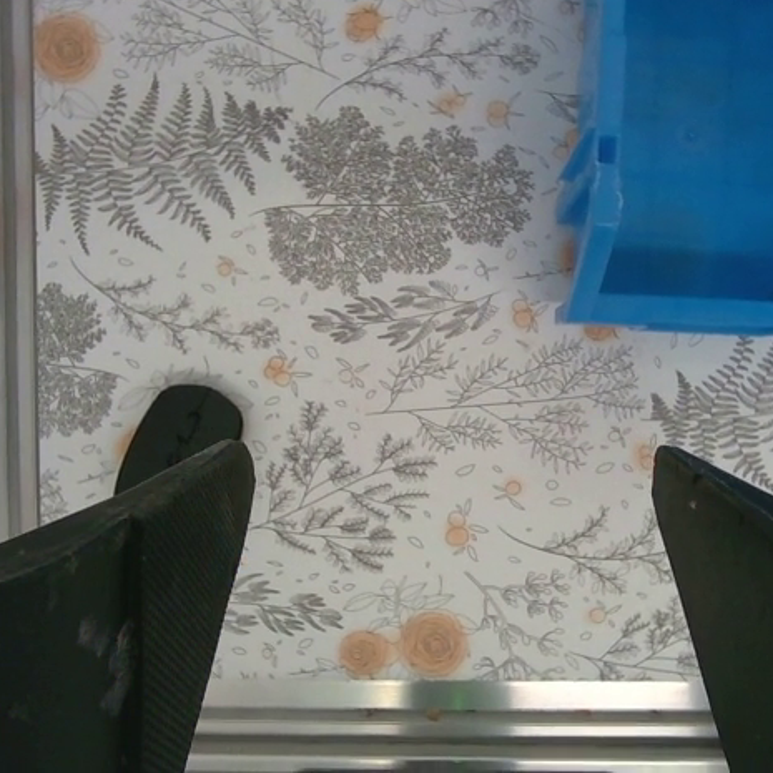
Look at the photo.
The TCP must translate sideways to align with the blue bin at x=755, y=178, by 17.5 centimeters to the right.
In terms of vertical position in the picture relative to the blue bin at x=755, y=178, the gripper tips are further down.
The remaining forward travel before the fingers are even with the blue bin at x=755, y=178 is 24.6 centimeters.
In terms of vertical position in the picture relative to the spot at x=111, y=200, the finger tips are further down.
